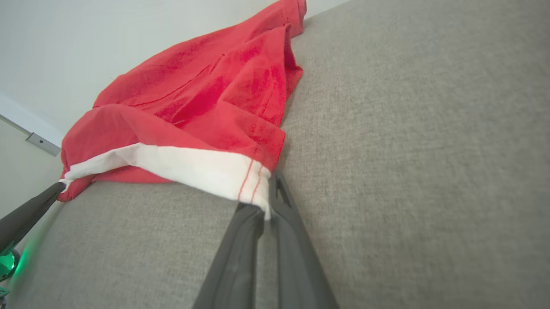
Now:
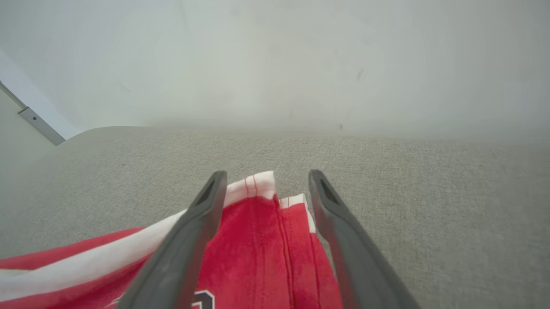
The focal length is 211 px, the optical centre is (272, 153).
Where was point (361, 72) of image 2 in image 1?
out of view
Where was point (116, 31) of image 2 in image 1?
[140, 13]
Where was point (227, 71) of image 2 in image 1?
[235, 10]
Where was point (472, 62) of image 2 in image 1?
out of view
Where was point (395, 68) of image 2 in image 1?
out of view
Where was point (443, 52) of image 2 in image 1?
out of view
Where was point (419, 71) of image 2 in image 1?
out of view
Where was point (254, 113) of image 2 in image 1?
hidden
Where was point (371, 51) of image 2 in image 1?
out of view
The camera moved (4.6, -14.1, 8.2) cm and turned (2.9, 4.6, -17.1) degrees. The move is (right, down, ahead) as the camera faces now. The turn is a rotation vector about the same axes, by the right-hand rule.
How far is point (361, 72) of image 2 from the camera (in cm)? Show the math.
Same point in image 1: out of view, so can't triangulate
Estimated depth: about 26.8 cm
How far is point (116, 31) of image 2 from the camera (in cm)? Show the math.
Same point in image 1: (140, 13)
Lens distortion: small
Corrected for the turn = (140, 13) rotated by (-2.9, -4.6, 17.1) degrees = (168, -13)
Shift in x = 168 - 116 = 52 px
Pixels from centre = 168 - 272 = -104 px
Depth = (focal length * move right - pixels from centre * move ahead) / shift = (211 * 4.6 - (-104) * 8.2) / 52 = (970.6 - (-852.8)) / 52 = 1823.4 / 52 = 35.1 cm
